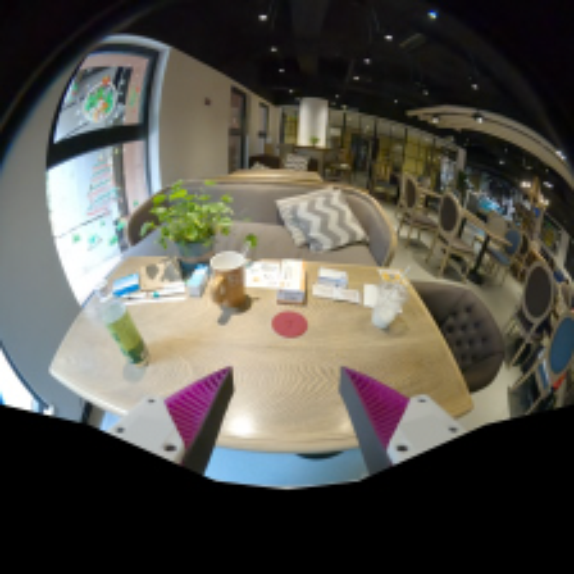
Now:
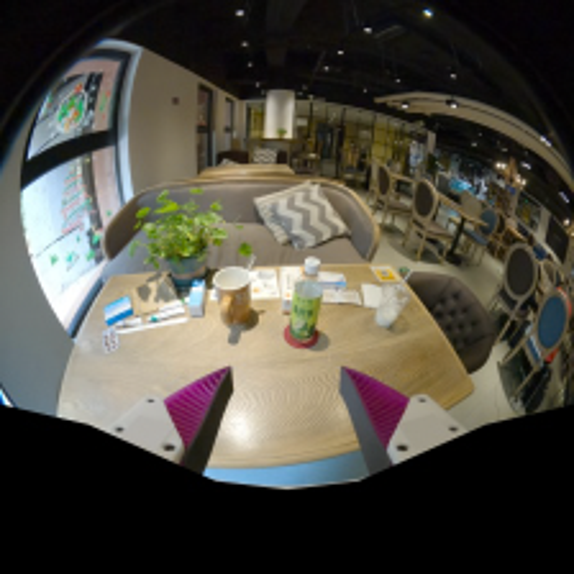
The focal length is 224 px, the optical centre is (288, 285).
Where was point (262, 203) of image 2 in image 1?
[283, 205]
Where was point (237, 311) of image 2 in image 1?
[229, 293]
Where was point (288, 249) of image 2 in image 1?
[304, 251]
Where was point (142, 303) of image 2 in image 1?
[148, 280]
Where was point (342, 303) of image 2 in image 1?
[339, 300]
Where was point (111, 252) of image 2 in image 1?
[133, 239]
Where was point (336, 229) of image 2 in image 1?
[355, 235]
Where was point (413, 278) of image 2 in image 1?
[426, 287]
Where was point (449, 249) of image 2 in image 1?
[472, 268]
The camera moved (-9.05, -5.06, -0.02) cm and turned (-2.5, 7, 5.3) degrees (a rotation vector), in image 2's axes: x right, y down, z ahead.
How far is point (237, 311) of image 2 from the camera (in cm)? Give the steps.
In image 1: (229, 293)
Lens distortion: small
Without the rotation = (229, 293) rotated by (2.5, -7, -5.3) degrees = (199, 290)
Shift in x = 199 − 237 = -38 px
Pixels from centre = 199 − 288 = -89 px
Depth = (focal length × move right − pixels from centre × move ahead) ÷ shift = (224 × (-9.05) − (-89) × (-0.02)) ÷ (-38) = (-2027.2 − 1.78) ÷ (-38) = -2028.98 ÷ (-38) = 53.4 cm
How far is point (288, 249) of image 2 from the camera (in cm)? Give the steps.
In image 1: (304, 251)
Lens distortion: small
Without the rotation = (304, 251) rotated by (2.5, -7, -5.3) degrees = (273, 241)
Shift in x = 273 − 288 = -15 px
Pixels from centre = 273 − 288 = -15 px
Depth = (focal length × move right − pixels from centre × move ahead) ÷ shift = (224 × (-9.05) − (-15) × (-0.02)) ÷ (-15) = (-2027.2 − 0.3) ÷ (-15) = -2027.5 ÷ (-15) = 135.2 cm
